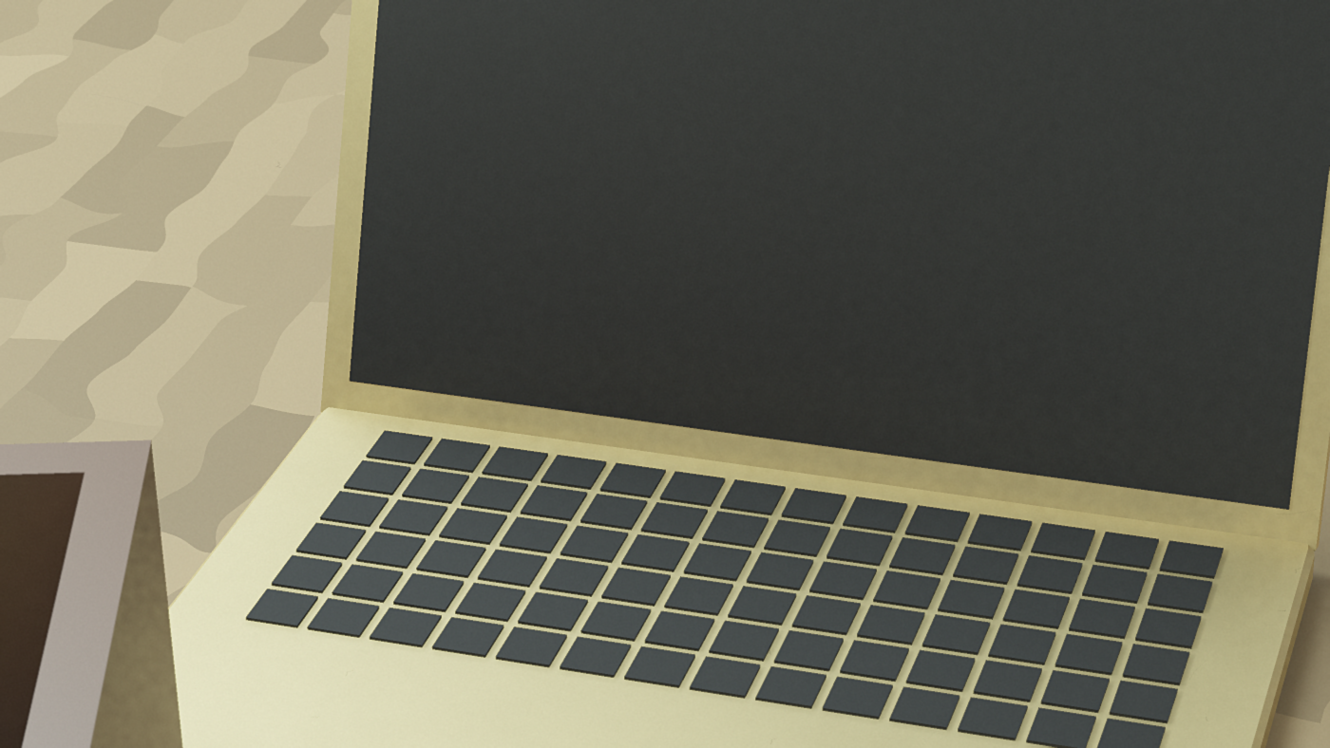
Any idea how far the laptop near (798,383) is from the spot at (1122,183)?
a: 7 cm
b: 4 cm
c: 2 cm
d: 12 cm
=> d
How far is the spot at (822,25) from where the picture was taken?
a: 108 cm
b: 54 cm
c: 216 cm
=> a
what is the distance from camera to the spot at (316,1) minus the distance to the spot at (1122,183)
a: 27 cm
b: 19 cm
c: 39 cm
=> c
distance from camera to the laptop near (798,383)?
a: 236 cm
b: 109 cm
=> b
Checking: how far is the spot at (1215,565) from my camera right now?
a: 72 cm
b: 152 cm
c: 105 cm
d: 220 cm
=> c
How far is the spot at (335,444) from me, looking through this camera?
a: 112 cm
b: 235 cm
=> a
